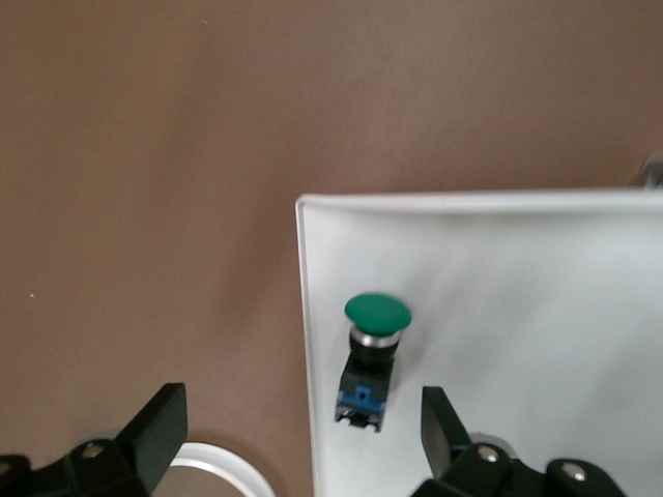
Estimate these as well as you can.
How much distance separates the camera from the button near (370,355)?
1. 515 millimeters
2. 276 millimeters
2

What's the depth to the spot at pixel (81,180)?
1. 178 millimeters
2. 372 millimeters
2

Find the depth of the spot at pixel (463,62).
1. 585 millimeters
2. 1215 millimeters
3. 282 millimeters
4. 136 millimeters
3

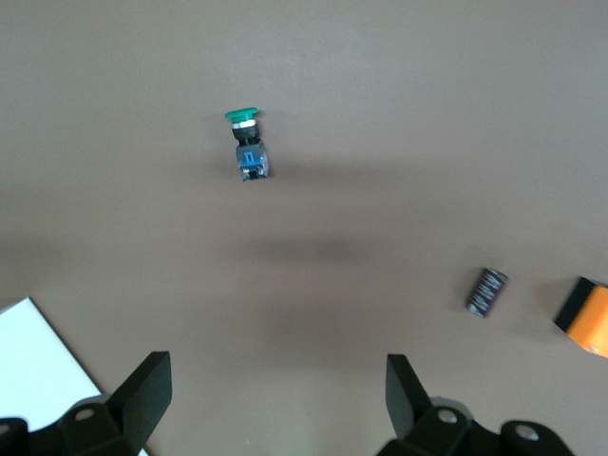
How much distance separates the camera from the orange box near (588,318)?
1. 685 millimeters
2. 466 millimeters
2

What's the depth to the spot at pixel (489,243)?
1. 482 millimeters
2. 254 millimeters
1

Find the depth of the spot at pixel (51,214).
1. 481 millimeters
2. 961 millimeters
1

